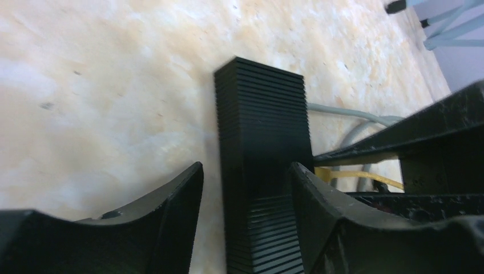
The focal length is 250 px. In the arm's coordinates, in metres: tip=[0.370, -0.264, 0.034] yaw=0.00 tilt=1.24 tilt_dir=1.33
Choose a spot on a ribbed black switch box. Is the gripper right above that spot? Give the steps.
Ribbed black switch box: pixel (264, 141)
Spot straight below the gripper: (246, 169)
Error right in the picture ≈ 0.010 m
Error up in the picture ≈ 0.018 m
Picture right, in the arm's axes = (cos(yaw), sin(yaw)) = (cos(0.00), sin(0.00)) = (1.000, 0.000)
Picture up, in the arm's axes = (-sin(yaw), cos(yaw)) = (0.000, 1.000)
Move = error right * picture right + error up * picture up = 0.010 * (1.000, 0.000) + 0.018 * (0.000, 1.000) = (0.010, 0.018) m
New position = tip + move = (0.370, -0.264) + (0.010, 0.018) = (0.380, -0.246) m
Length of the move = sqrt(0.010^2 + 0.018^2) = 0.021 m
Lined up (within 0.02 m)? 0.021 >= 0.02, so no
